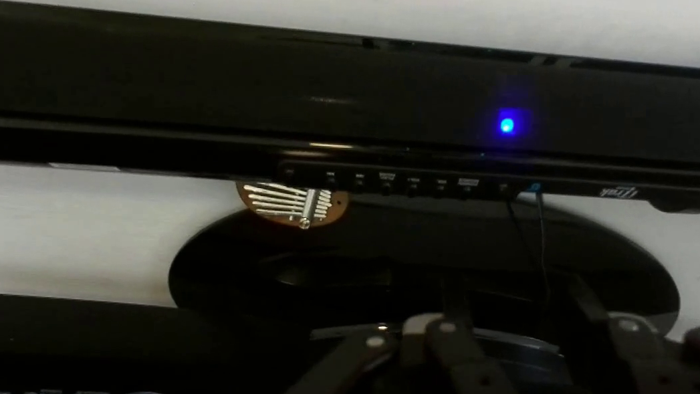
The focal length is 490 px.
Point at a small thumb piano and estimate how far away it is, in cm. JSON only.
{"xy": [294, 203], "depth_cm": 29.9}
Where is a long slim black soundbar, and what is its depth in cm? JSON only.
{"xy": [226, 87], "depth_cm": 22.2}
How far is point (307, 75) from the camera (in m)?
0.229
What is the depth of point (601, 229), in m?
0.360
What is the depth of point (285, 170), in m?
0.224
